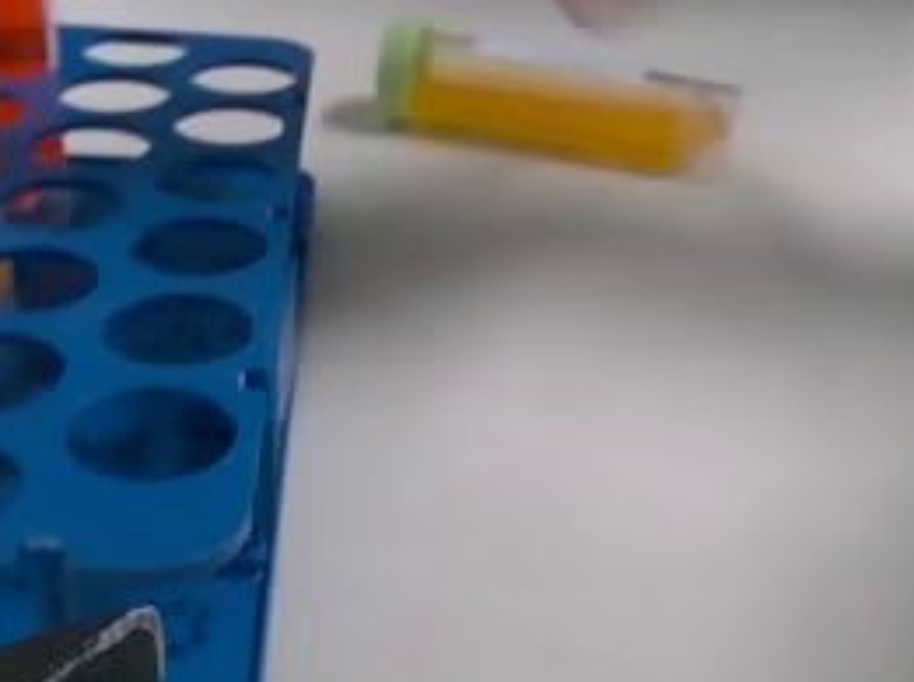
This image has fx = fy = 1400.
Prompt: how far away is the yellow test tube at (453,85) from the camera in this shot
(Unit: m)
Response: Depth: 0.461m.

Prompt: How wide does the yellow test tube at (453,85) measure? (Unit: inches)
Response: The yellow test tube at (453,85): about 1.2in.

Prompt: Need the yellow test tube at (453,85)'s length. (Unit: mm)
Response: Around 118mm, longest side.

